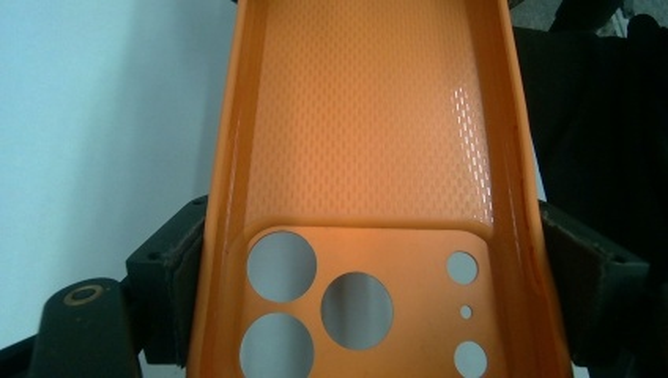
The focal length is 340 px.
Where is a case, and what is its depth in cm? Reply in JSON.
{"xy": [371, 142], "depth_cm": 9.1}
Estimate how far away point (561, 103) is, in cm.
28.3
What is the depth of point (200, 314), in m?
0.07
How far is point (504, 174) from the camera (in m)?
0.09
